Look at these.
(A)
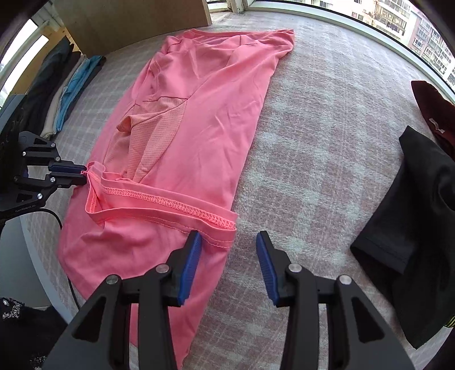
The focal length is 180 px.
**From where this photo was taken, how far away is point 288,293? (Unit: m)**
0.063 meters

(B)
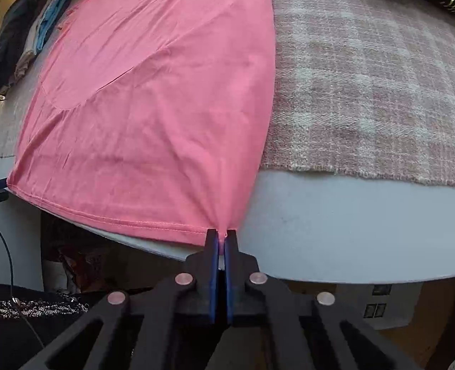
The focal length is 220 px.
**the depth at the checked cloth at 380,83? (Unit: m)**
0.130 meters

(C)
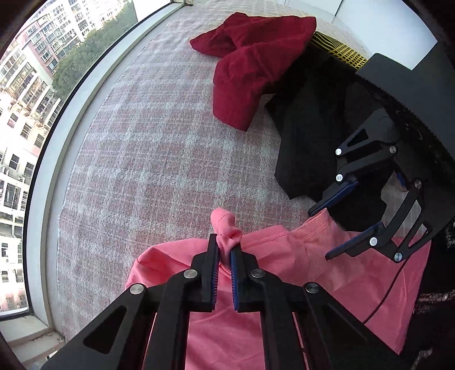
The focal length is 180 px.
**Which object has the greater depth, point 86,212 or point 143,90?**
point 143,90

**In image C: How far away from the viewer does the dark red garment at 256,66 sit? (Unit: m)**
0.148 meters

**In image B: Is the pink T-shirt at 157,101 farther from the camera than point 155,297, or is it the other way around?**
the pink T-shirt at 157,101

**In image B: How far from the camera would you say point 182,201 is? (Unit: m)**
0.167 meters

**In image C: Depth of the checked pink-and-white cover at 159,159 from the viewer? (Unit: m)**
0.182 meters

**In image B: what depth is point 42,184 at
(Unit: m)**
0.228 meters

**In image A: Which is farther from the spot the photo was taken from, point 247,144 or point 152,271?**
point 247,144

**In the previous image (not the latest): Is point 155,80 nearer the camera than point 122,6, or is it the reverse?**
point 155,80

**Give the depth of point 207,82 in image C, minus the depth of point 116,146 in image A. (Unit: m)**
0.043 meters

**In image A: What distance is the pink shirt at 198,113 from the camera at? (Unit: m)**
0.151 meters

